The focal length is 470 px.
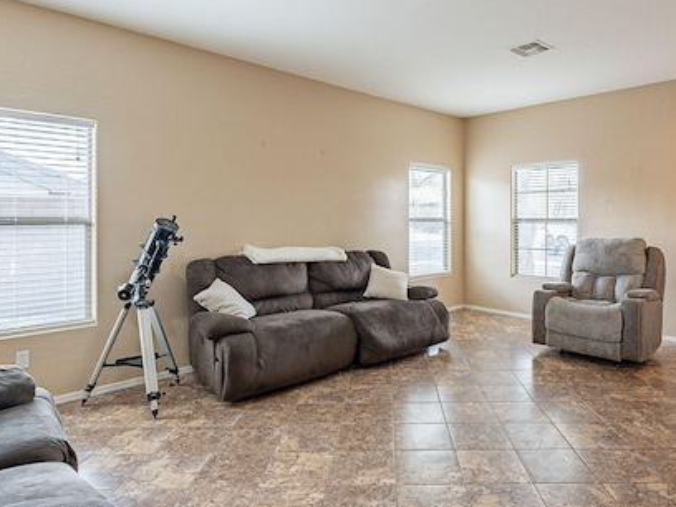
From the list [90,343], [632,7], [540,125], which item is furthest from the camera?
[540,125]

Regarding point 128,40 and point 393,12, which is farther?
point 128,40

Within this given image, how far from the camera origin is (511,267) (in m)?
5.90

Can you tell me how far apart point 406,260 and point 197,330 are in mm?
2905

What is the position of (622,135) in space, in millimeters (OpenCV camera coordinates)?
(3115, -1296, 4702)

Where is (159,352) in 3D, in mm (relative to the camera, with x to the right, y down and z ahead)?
(-1357, 752, 3888)

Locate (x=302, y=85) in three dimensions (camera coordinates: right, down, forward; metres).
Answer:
(-0.34, -1.70, 4.66)

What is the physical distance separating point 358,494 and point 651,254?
357cm

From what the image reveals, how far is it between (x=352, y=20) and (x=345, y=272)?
2.29 metres

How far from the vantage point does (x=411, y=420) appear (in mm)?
2975

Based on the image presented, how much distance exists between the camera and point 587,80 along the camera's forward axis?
174 inches

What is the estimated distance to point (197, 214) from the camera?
4050 mm

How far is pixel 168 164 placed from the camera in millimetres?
3869

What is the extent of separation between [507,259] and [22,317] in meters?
5.01

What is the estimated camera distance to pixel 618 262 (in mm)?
4192

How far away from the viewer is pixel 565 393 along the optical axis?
3.29 metres

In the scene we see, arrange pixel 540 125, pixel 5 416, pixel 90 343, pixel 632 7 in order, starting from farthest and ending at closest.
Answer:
pixel 540 125
pixel 90 343
pixel 632 7
pixel 5 416

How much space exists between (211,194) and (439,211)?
3.23 metres

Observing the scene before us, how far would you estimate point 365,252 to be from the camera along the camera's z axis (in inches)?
195

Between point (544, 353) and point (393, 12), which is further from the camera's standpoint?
point (544, 353)

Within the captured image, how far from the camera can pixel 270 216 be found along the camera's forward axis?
4519 millimetres

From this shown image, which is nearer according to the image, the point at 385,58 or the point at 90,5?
the point at 90,5

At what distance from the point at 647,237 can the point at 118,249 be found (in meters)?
4.97
